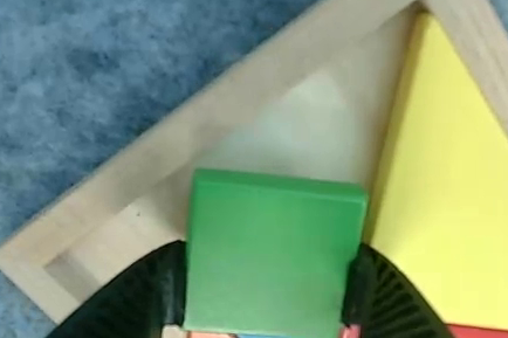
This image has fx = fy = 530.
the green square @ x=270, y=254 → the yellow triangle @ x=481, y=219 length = 2 inches
